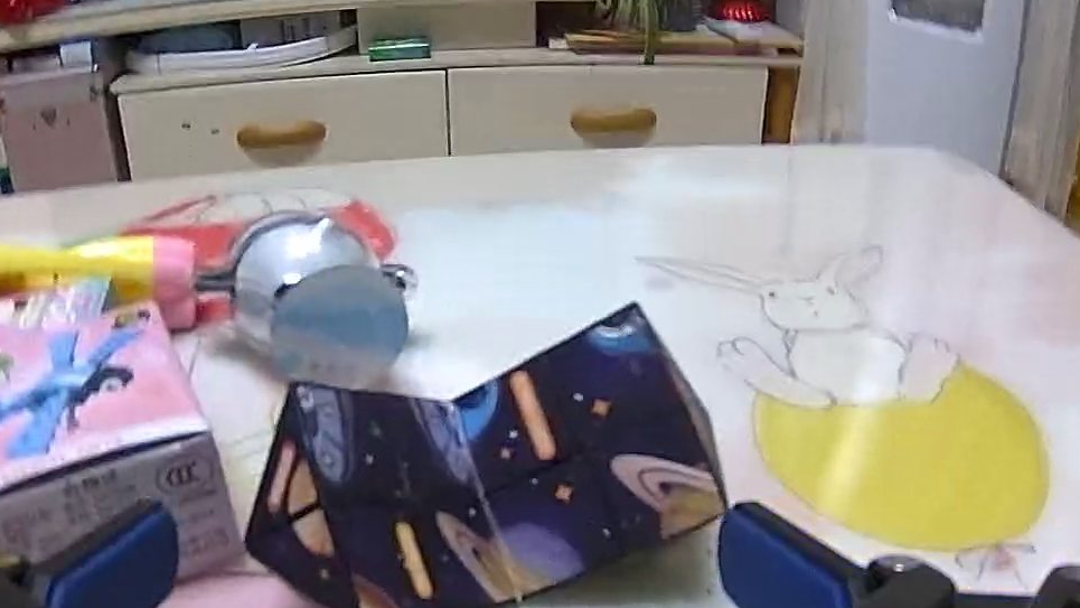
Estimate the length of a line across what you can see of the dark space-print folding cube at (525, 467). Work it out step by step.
Actual size ≈ 10.2 cm
Edge pixels: (247, 530), (709, 426)
Size in pixels = √((709 − 247)² + (530 − 426)²) = 474 px
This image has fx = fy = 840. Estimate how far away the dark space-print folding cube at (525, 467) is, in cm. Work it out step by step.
Depth = focal length × actual size ÷ size in pixels = 840 × 10.2 ÷ 474 = 18.1 cm
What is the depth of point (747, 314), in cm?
30.4
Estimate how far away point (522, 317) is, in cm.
30.9
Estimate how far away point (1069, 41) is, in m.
1.025
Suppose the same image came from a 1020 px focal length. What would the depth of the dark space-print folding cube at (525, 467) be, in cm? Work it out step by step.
Depth = focal length × actual size ÷ size in pixels = 1020 × 10.2 ÷ 474 = 21.9 cm
